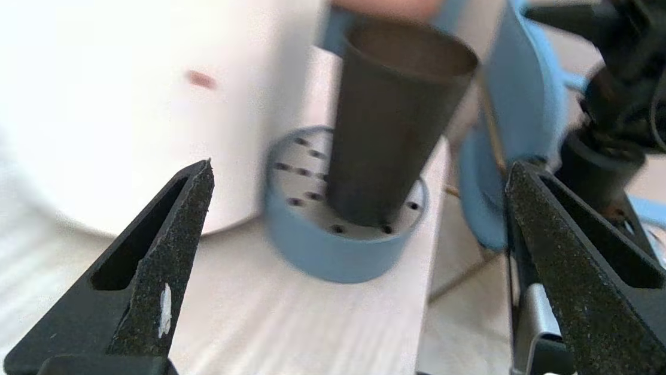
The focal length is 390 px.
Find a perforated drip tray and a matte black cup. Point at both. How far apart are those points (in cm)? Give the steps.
Perforated drip tray: pixel (298, 174), depth ≈ 29.4 cm
Matte black cup: pixel (431, 62), depth ≈ 24.6 cm
Offset in the image plane ≈ 11.1 cm
Depth offset = 29.4 − 24.6 = 4.8 cm
Total distance = √(offset in the image plane² + depth offset²) = √(11.1² + 4.8²) = 12.1 cm
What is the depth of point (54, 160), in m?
0.243
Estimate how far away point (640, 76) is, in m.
0.337
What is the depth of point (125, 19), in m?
0.176
